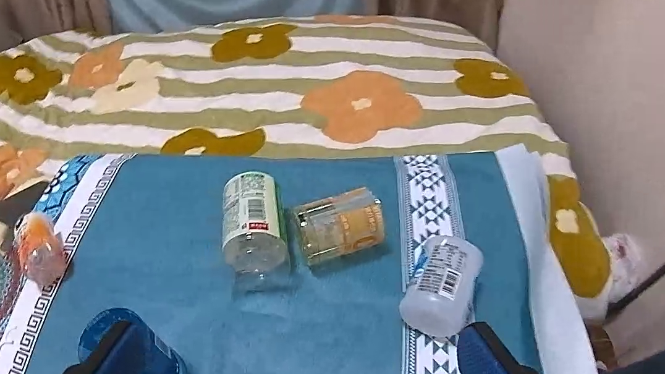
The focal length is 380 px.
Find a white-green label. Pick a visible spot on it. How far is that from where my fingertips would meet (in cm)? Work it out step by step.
Where the fingertips would meet: at (300, 324), depth ~ 12.9 cm
White-green label: at (250, 195), depth ~ 37.1 cm
Forward = object depth - fingertip depth = 37.1 - 12.9 = 24.2 cm
Right of the fingertips ~ -4.7 cm
Down from the fingertips ~ -6.0 cm
Straight-line distance = sqrt(forward**2 + right**2 + down**2) = sqrt(24.2**2 + (-4.7)**2 + (-6.0)**2) = 25.4 cm
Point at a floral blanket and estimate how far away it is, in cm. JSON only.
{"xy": [326, 86], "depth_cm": 92.5}
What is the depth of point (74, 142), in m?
0.91
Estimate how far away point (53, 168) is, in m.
0.85
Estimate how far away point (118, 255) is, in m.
0.42
